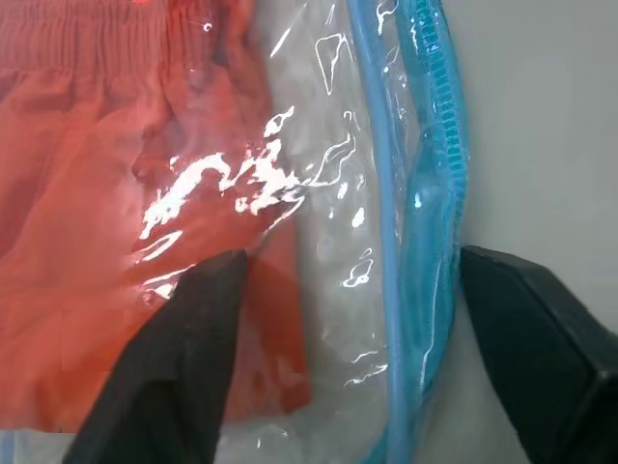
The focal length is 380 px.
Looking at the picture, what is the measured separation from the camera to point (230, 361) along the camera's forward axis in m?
0.079

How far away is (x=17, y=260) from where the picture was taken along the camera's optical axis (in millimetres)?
113

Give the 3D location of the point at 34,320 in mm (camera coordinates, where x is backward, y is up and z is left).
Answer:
(-106, -25, 78)

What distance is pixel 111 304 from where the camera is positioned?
0.342 ft

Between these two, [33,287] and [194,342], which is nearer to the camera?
[194,342]

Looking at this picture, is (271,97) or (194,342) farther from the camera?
(271,97)

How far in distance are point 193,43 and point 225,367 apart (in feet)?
0.328

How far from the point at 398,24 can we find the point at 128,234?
0.098 meters

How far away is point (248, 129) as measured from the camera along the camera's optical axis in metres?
0.113

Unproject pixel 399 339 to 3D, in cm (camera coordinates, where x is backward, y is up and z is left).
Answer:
(-8.4, -2.4, -2.0)

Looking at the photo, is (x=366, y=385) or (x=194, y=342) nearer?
(x=194, y=342)

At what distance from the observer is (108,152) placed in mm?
117

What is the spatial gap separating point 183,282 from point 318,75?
7.4cm

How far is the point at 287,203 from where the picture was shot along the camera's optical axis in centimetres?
10.7

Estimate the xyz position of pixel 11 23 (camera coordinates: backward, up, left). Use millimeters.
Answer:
(-126, 71, 100)

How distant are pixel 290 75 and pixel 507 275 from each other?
84 mm

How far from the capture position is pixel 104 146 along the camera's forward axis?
4.63 inches

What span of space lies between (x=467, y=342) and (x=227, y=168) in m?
0.079

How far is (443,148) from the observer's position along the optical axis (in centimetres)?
9.6

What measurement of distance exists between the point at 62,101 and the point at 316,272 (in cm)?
10.2

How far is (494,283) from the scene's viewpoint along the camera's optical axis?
0.080 metres
